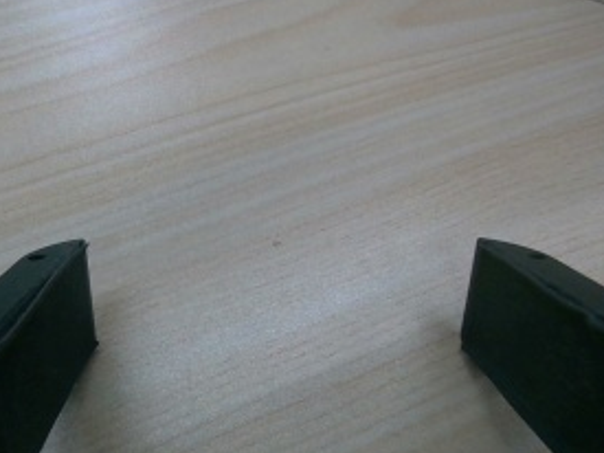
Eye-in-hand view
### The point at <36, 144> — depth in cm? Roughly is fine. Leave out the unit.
13

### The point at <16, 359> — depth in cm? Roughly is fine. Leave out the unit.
6

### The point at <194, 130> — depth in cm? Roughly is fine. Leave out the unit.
13

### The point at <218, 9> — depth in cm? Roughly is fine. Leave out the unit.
16

